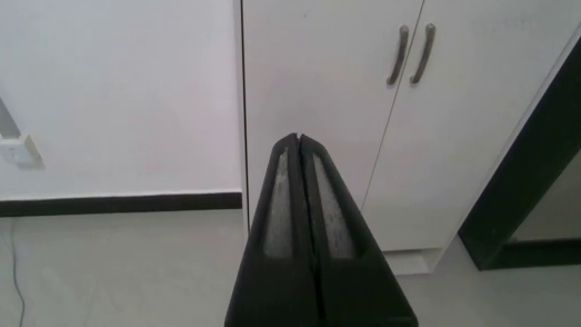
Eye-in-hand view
**Question:** Order pixel column 109, row 275 and pixel column 18, row 91 by distance to the camera: which is closest?
**Answer:** pixel column 18, row 91

**Question:** how far away is pixel column 492, row 201 from the camera in this shot
Use inches.
**Answer:** 37.5

**Question:** camera to pixel column 556, row 325 distance pls
Use inches.
**Answer:** 38.4

**Question:** From the viewpoint of this shot, is pixel column 213, row 179 under 70 inches away? (Y/N)
**Answer:** Y

